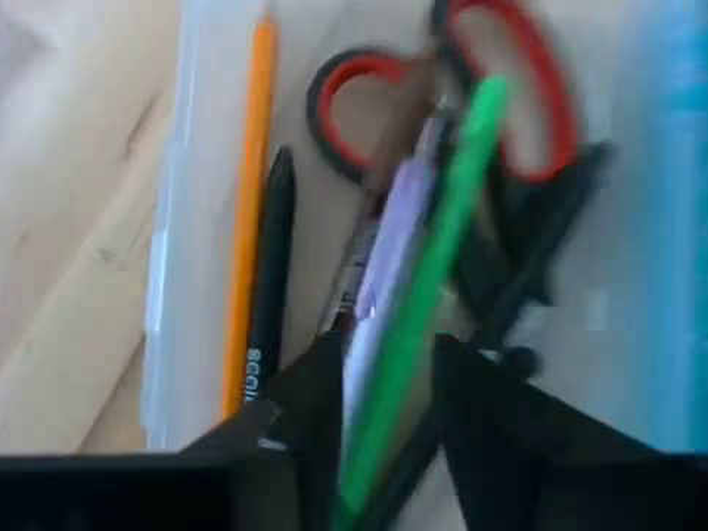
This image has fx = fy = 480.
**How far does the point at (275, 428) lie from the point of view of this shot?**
64 mm

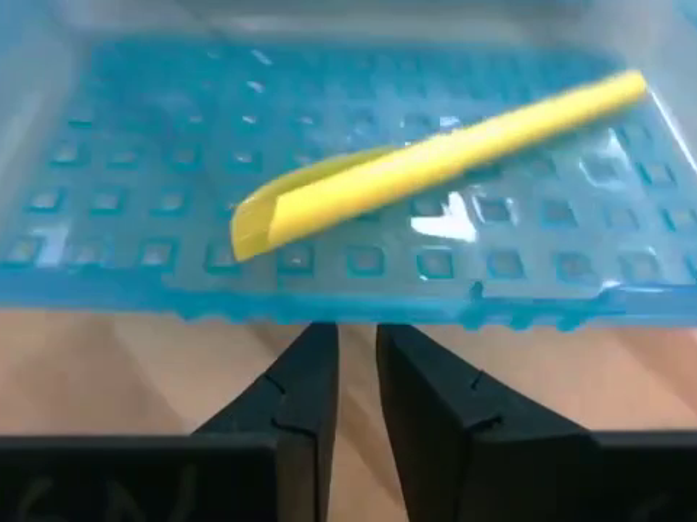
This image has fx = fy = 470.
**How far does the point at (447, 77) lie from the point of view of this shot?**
155 mm

